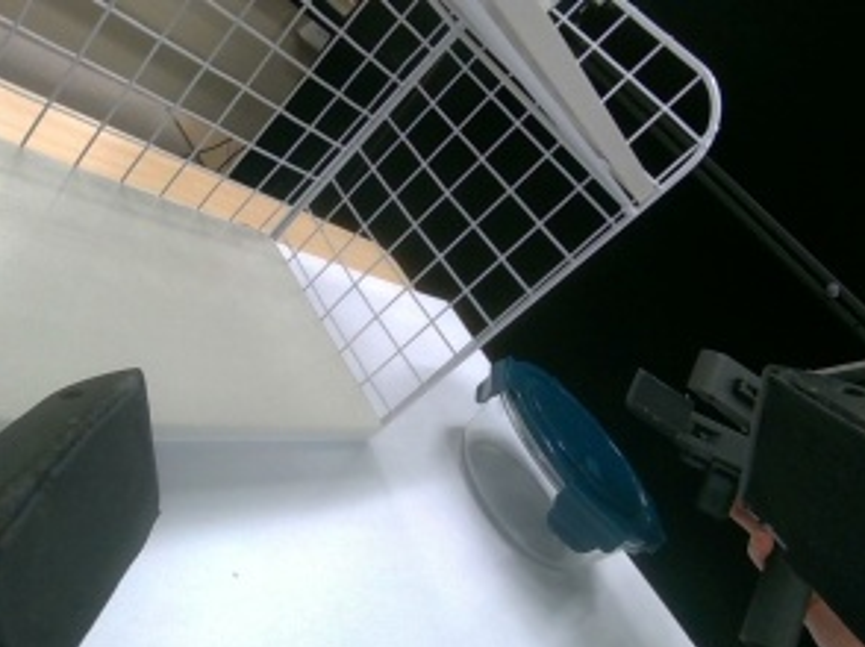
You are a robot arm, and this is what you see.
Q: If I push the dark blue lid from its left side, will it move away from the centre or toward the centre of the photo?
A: away from the centre
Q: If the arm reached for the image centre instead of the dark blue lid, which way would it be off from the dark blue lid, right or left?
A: left
